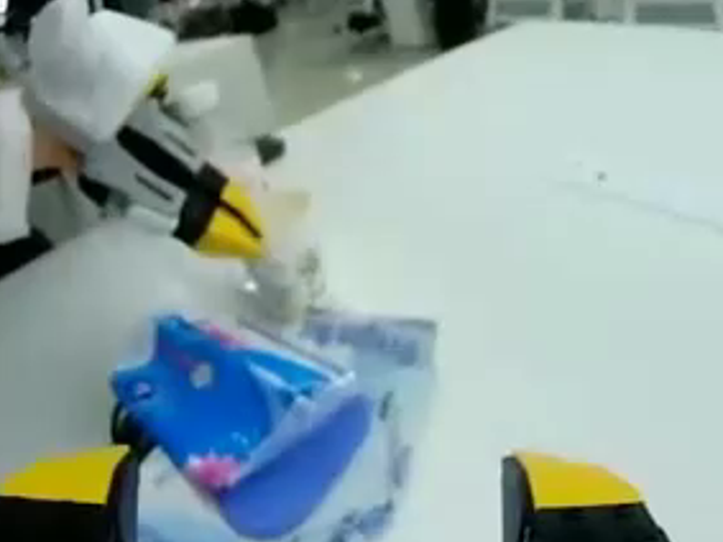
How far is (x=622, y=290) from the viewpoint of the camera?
347mm

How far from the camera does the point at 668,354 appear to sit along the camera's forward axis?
0.290 meters

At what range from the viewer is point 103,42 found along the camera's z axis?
230 millimetres

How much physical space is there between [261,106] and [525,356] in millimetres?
1950

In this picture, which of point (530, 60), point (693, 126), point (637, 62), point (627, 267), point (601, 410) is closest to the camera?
point (601, 410)

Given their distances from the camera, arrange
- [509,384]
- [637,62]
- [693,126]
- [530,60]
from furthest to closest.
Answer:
[530,60] → [637,62] → [693,126] → [509,384]

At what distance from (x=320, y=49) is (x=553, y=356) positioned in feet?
13.867

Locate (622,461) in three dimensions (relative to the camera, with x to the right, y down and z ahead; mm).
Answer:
(135, 101, 245)

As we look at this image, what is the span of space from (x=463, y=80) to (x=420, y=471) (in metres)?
0.675

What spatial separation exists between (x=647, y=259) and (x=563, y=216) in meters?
0.094

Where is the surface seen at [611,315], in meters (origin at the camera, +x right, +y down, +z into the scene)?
(0.166, 0.033, 0.331)

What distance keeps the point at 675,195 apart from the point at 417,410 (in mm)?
300

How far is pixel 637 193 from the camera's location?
0.433 metres

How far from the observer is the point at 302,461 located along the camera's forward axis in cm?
27.4

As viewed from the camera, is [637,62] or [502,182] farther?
[637,62]

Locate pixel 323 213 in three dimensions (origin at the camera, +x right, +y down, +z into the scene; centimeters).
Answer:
(-3.9, -5.9, 55.1)

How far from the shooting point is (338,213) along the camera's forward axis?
542 millimetres

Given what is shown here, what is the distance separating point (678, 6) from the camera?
1906mm

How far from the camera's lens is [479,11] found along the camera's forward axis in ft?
10.026

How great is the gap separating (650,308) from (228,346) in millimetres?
273

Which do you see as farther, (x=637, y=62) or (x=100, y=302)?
(x=637, y=62)

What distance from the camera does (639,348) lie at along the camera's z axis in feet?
0.987

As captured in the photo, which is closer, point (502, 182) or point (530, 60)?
point (502, 182)
